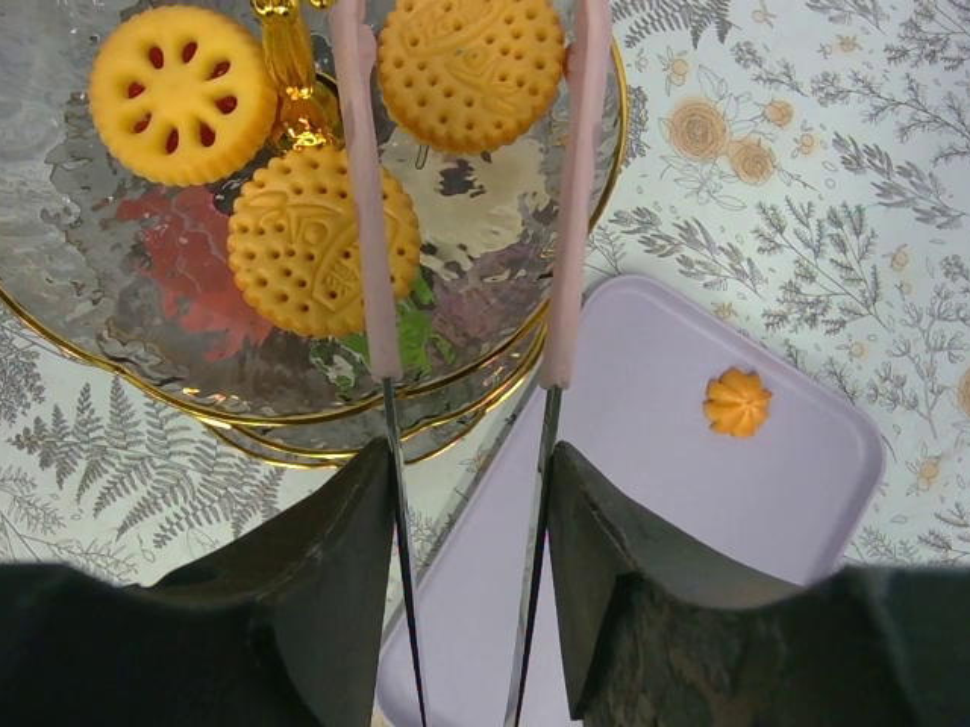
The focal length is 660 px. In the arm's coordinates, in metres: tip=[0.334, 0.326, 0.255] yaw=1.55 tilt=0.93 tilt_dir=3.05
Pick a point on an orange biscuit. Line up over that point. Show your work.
Orange biscuit: pixel (181, 82)
Going straight down, the gripper lands at: (435, 423)
Offset right in the image ~ -0.070 m
Offset up in the image ~ 0.089 m
Image right, in the arm's axes = (cos(yaw), sin(yaw)) = (cos(1.55), sin(1.55)) = (0.021, 1.000)
Image up, in the arm's axes = (-sin(yaw), cos(yaw)) = (-1.000, 0.021)
Move = offset right * image right + offset up * image up = -0.070 * (0.021, 1.000) + 0.089 * (-1.000, 0.021) = (-0.090, -0.068) m
Target = tip + move = (0.334, 0.326) + (-0.090, -0.068) = (0.244, 0.258) m
Length of the move = sqrt((-0.090)**2 + (-0.068)**2) = 0.113 m
Lined up before the move (within 0.02 m)? 0.113 >= 0.02, so no
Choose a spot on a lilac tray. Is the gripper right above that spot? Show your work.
Lilac tray: pixel (764, 496)
Going straight down, the gripper lands at: (435, 423)
Offset right in the image ~ 0.208 m
Offset up in the image ~ -0.048 m
Image right, in the arm's axes = (cos(yaw), sin(yaw)) = (cos(1.55), sin(1.55)) = (0.021, 1.000)
Image up, in the arm's axes = (-sin(yaw), cos(yaw)) = (-1.000, 0.021)
Move = offset right * image right + offset up * image up = 0.208 * (0.021, 1.000) + (-0.048) * (-1.000, 0.021) = (0.052, 0.207) m
Target = tip + move = (0.334, 0.326) + (0.052, 0.207) = (0.386, 0.533) m
Length of the move = sqrt(0.052**2 + 0.207**2) = 0.213 m
Lined up (within 0.02 m)? 0.213 >= 0.02, so no
